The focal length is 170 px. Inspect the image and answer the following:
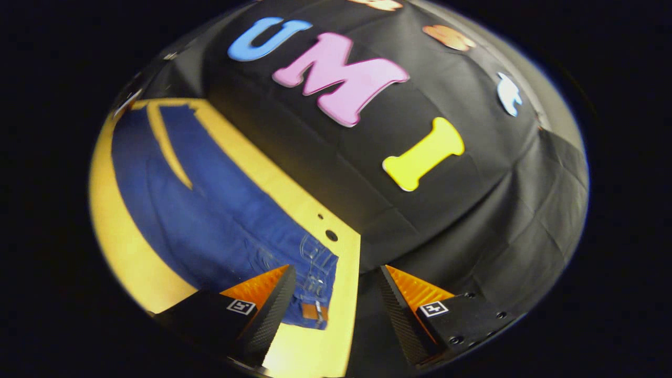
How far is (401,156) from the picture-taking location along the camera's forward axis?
0.464 m

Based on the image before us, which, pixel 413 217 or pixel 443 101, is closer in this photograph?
pixel 443 101

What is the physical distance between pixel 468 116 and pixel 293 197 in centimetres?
68.2

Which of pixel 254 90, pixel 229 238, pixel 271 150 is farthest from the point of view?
pixel 271 150

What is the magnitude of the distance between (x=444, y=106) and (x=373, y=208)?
0.460 m

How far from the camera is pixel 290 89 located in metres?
0.407

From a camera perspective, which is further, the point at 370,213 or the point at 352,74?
the point at 370,213

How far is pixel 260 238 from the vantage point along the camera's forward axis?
36.4 cm

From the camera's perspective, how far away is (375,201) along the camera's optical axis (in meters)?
0.575

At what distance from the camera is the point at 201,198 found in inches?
11.72

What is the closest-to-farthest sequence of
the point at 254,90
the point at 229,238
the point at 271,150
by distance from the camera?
the point at 229,238
the point at 254,90
the point at 271,150

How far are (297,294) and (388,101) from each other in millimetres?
588

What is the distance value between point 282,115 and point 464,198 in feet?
2.371

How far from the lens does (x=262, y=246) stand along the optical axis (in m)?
0.351

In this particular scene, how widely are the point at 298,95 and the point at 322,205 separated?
0.470 m

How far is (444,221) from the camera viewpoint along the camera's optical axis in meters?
0.566

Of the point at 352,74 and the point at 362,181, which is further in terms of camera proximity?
the point at 362,181

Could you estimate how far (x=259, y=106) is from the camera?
47.0 centimetres

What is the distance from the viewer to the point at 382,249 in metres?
0.722

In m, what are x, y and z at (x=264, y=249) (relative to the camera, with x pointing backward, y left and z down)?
(-0.349, 0.168, 0.150)

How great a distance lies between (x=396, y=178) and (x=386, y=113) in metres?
0.226

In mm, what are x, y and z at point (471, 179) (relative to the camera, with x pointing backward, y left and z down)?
(-460, -478, -56)

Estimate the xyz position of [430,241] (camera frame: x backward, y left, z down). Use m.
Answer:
(-0.644, -0.415, 0.243)
